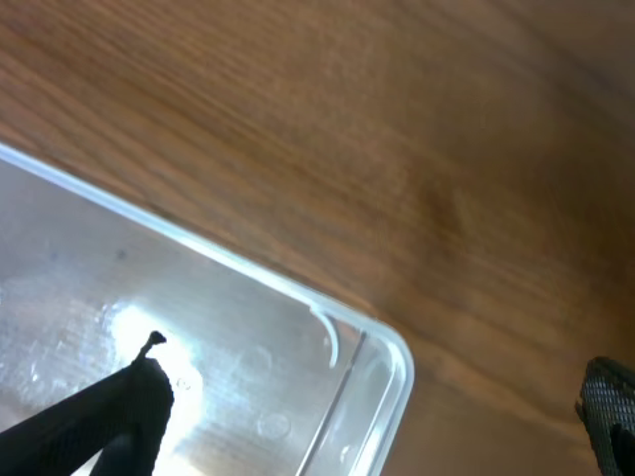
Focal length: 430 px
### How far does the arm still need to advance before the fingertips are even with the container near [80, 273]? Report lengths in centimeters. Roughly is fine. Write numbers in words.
Fifteen centimetres.

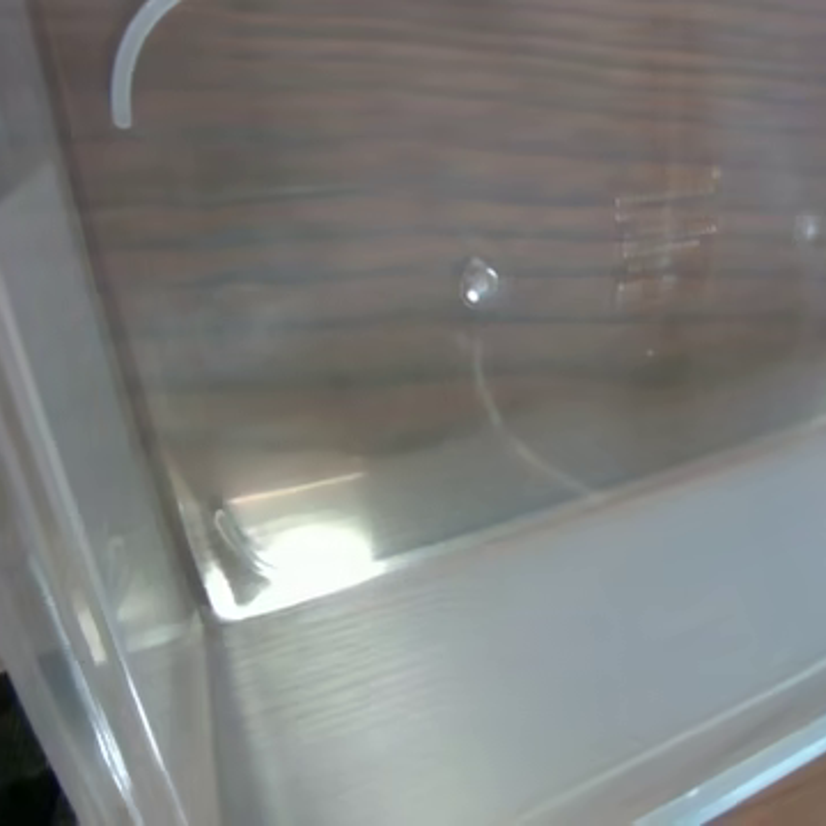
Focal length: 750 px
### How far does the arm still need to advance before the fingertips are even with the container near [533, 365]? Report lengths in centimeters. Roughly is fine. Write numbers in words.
Thirteen centimetres.

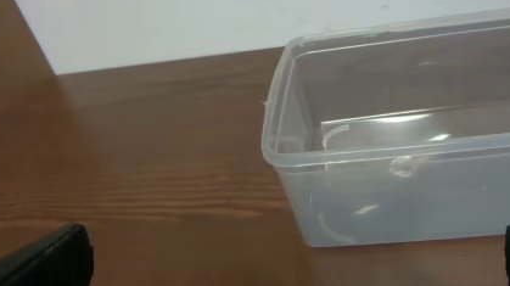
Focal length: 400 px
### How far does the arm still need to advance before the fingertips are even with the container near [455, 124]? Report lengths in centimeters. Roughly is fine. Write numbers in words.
Twenty-seven centimetres.

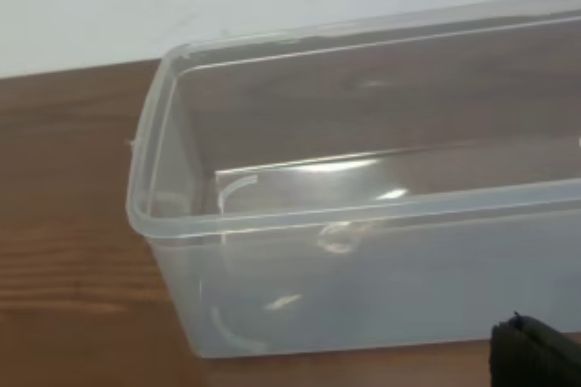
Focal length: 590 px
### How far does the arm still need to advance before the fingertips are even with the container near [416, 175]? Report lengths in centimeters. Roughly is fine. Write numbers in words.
Twenty-seven centimetres.

